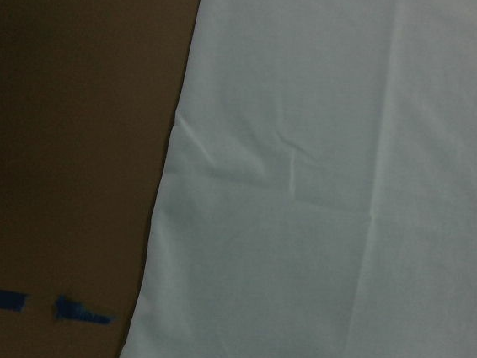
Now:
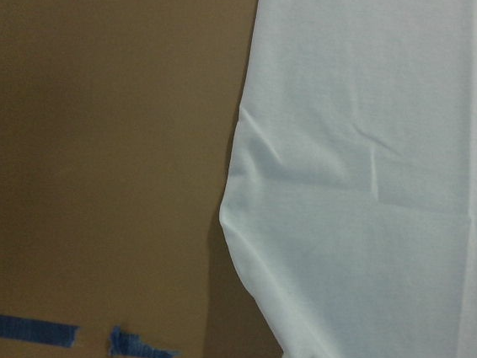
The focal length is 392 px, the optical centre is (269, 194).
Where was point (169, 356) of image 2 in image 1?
[108, 320]
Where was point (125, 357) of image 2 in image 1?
[68, 320]
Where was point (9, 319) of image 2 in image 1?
out of view
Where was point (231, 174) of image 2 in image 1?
[165, 172]
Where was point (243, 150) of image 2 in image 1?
[176, 151]
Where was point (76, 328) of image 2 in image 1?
[26, 295]
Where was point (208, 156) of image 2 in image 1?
[148, 154]
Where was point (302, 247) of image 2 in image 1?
[225, 235]
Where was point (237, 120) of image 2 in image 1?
[172, 124]
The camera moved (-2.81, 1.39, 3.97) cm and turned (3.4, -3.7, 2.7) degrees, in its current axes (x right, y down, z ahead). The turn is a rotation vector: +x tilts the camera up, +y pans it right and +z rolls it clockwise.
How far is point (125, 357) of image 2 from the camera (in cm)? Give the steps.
Match in image 1: (68, 320)
Lens distortion: small
With the camera's turn undone = (68, 320) rotated by (-3.4, 3.7, -2.7) degrees = (102, 351)
Disparity in x = 102 − 125 = -23 px
Pixels from centre = 102 − 269 = -167 px
Depth = (focal length × move right − pixels from centre × move ahead) / disparity = (392 × (-2.81) − (-167) × 3.97) / (-23) = (-1101.52 − (-662.99)) / (-23) = -438.53 / (-23) = 19.1 cm
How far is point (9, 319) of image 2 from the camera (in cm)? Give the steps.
Match in image 1: out of view, so can't triangulate
Depth ≈ 18.5 cm
